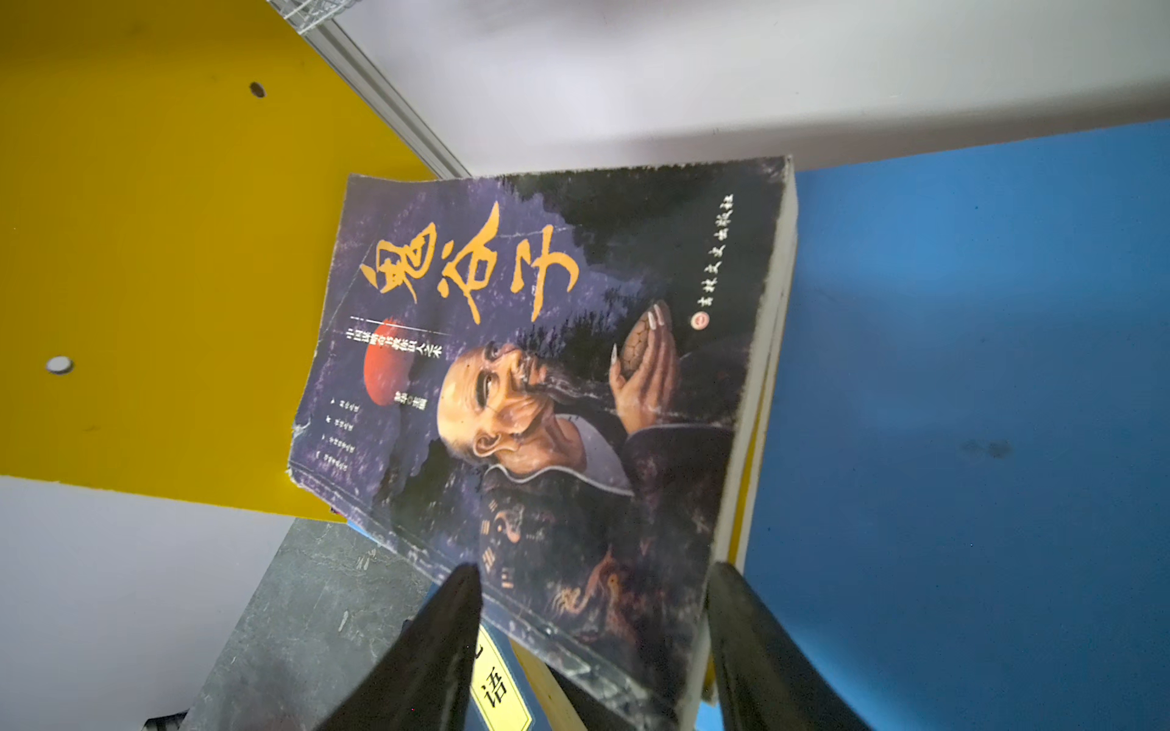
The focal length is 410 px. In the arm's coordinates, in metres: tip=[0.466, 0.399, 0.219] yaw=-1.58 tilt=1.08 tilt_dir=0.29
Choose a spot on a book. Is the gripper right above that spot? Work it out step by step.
Book: at (530, 427)
Spot straight below the gripper: (616, 591)
Gap right in the image ≈ -0.028 m
Gap up in the image ≈ 0.046 m
Image right, in the arm's axes = (cos(yaw), sin(yaw)) = (cos(-1.58), sin(-1.58)) = (-0.009, -1.000)
Image up, in the arm's axes = (-sin(yaw), cos(yaw)) = (1.000, -0.009)
Move = gap right × image right + gap up × image up = -0.028 × (-0.009, -1.000) + 0.046 × (1.000, -0.009) = (0.046, 0.028) m
Target = tip + move = (0.466, 0.399) + (0.046, 0.028) = (0.512, 0.427) m
Length of the move = √(0.046² + 0.028²) = 0.054 m
Lined up (within 0.02 m)? 0.054 ≥ 0.02, so no
